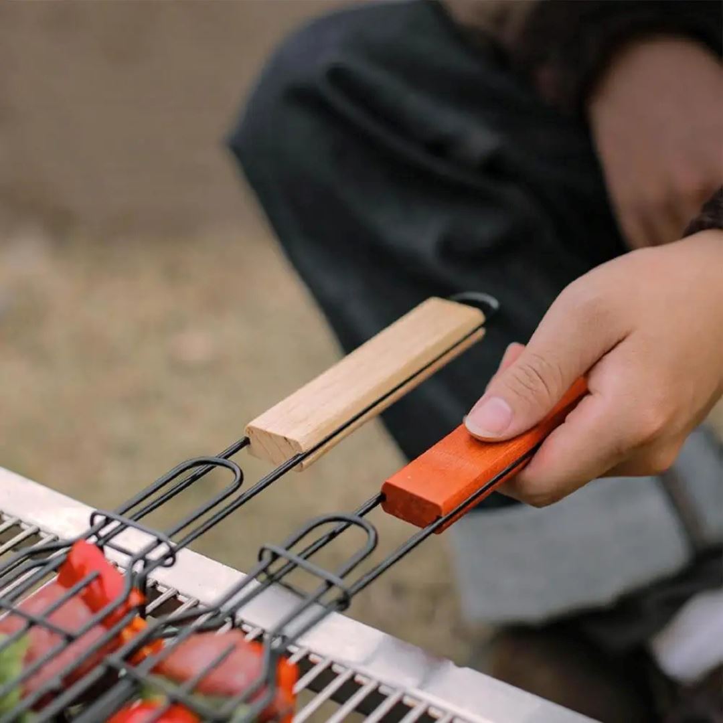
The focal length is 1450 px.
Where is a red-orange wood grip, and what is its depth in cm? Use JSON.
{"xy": [462, 468], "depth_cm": 57.3}
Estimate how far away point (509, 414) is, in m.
0.60
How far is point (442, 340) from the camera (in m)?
0.66
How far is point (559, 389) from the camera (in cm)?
62.0
